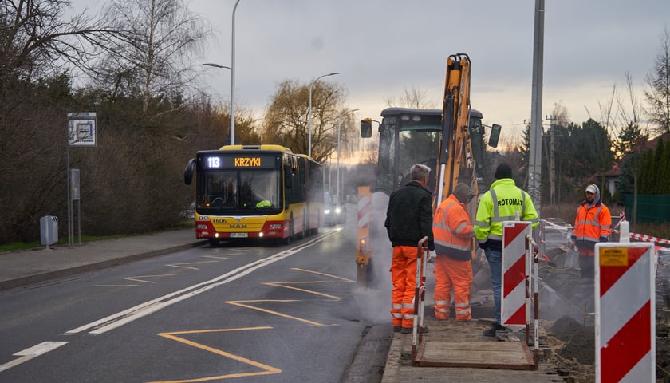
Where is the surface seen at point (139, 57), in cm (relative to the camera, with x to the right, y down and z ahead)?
(-521, -359, 2084)

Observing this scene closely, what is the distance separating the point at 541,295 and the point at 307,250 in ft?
38.8

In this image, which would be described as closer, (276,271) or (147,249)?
(276,271)

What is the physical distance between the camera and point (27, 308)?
10750 millimetres

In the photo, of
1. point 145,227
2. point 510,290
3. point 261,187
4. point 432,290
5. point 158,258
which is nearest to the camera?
point 510,290

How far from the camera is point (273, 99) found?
68.9 meters

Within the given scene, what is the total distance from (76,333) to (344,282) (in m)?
6.37

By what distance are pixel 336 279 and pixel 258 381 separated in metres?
8.10

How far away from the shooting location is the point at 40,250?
1995 centimetres

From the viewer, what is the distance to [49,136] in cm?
2103

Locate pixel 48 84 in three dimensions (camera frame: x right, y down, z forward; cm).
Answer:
(-864, -323, 2352)

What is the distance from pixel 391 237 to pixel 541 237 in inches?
461

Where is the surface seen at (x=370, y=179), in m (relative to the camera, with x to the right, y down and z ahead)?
(0.68, -0.22, 15.02)

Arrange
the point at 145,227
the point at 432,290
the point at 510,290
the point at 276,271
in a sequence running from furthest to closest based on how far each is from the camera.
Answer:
the point at 145,227 > the point at 276,271 > the point at 432,290 > the point at 510,290

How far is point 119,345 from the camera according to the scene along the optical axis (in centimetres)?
799

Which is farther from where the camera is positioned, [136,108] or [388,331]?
[136,108]

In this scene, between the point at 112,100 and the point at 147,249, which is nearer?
the point at 147,249

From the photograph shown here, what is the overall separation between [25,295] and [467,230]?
7.27 metres

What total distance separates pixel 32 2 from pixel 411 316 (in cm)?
1372

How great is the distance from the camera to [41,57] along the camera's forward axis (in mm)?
18781

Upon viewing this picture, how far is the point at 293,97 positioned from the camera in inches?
2712

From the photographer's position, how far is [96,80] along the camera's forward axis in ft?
65.6

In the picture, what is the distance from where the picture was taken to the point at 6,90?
18.1 meters
